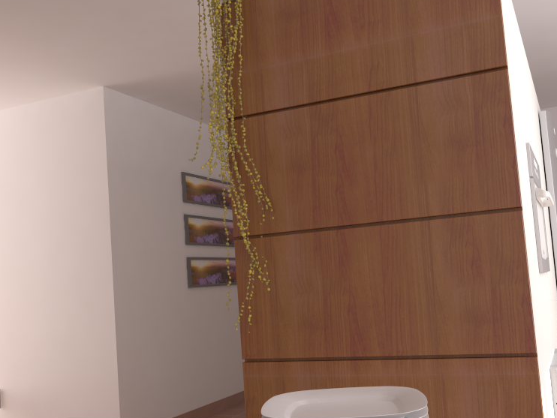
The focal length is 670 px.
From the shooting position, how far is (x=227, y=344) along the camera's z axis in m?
5.83

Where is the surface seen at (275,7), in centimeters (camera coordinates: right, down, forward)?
(-1, -66, 220)

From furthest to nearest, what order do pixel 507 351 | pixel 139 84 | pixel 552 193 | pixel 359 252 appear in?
pixel 139 84
pixel 552 193
pixel 359 252
pixel 507 351

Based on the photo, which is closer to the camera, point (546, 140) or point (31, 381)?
point (546, 140)

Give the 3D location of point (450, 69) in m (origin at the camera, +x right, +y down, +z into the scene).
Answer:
(0.50, -0.40, 1.95)

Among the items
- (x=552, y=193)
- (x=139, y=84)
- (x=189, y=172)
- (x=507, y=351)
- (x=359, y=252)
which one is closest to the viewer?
(x=507, y=351)

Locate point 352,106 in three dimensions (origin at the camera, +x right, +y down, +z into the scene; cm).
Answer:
(23, -32, 206)

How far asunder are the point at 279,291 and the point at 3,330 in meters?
3.49

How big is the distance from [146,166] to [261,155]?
2988 mm

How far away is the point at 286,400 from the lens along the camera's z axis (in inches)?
39.2

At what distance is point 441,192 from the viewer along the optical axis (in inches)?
76.0

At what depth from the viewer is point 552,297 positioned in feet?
9.87

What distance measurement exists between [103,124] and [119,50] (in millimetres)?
760

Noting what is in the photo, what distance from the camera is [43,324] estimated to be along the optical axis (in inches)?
186

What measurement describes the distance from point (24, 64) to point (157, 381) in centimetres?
237

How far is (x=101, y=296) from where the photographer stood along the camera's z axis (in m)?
4.53

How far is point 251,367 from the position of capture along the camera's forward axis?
214 centimetres

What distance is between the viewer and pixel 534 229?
2.31 metres

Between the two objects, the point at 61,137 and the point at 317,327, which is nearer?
the point at 317,327

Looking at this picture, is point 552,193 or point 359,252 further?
point 552,193

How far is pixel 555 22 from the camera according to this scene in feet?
13.4

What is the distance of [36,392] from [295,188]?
3.43 meters

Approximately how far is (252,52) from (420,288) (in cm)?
95
